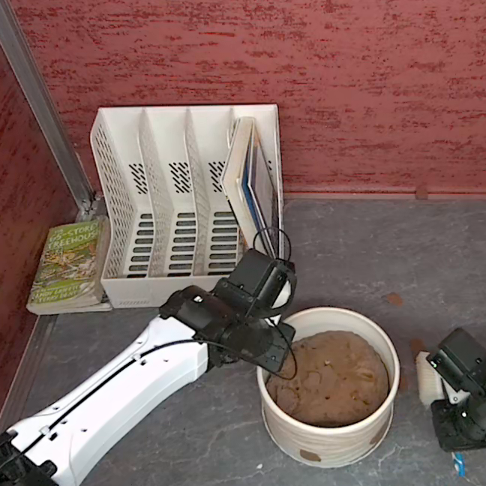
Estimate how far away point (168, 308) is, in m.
0.566
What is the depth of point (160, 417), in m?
0.911
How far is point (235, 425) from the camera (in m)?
0.898
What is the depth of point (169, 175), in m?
1.121
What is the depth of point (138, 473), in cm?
85.3
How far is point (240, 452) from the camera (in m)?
0.874
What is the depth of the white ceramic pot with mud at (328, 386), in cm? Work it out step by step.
True size: about 23.9 cm
Endpoints: (328, 304), (328, 467)
Apparent size = 467 - 304 = 163 px
Focal length: about 540 px
Distance = focal length * true size / apparent size = 540 * 23.9 / 163 = 79.2 cm
